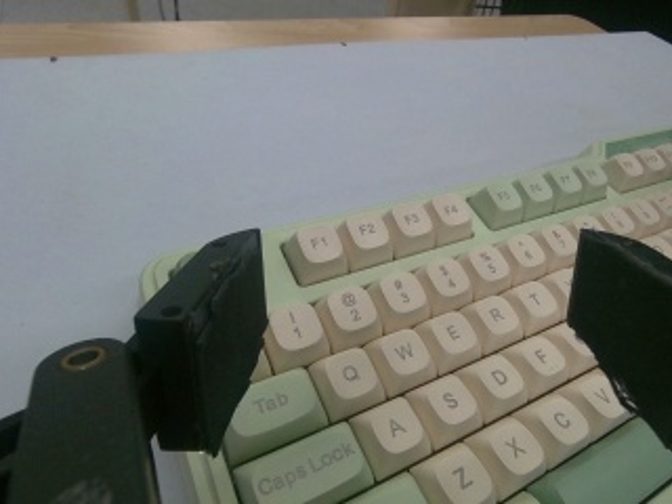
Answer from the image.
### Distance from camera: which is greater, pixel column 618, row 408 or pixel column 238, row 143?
pixel column 238, row 143

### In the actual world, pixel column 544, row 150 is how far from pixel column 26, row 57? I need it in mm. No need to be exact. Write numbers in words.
three hundred thirty-nine millimetres

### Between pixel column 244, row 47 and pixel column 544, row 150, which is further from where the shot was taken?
pixel column 244, row 47

